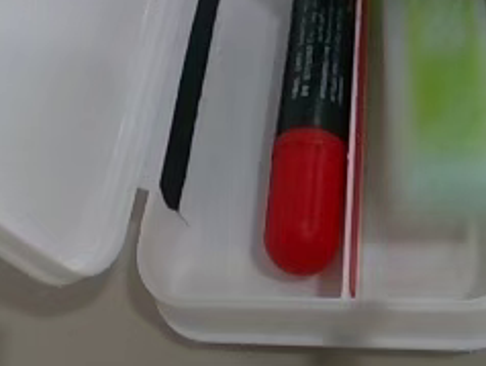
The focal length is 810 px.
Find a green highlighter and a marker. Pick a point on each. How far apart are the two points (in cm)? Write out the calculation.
Green highlighter: pixel (448, 115), depth ≈ 17.8 cm
Marker: pixel (307, 174), depth ≈ 17.5 cm
Difference across the image ≈ 3.4 cm
Depth difference = 17.8 − 17.5 = 0.3 cm
Straight-line distance = √(difference across the image² + depth difference²) = √(3.4² + 0.3²) = 3.4 cm
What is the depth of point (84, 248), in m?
0.179
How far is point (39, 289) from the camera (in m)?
0.194
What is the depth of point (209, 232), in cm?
18.5
